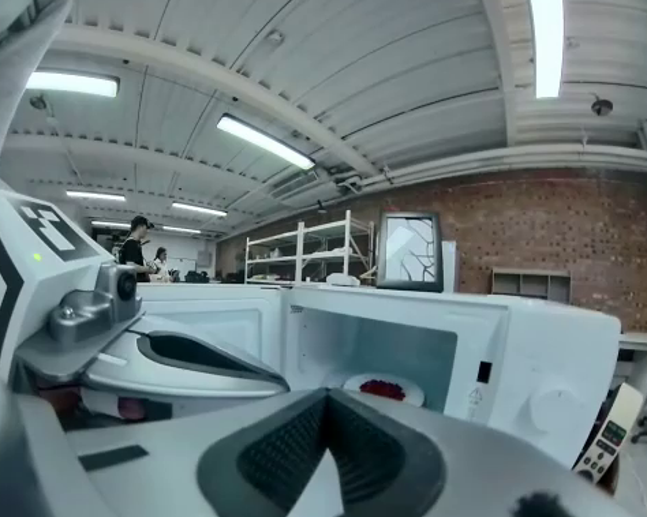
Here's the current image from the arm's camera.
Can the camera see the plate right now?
Yes.
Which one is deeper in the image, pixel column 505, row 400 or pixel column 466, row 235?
pixel column 466, row 235
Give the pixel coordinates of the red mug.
Not in view.
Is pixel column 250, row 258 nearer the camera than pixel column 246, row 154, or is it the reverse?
pixel column 246, row 154
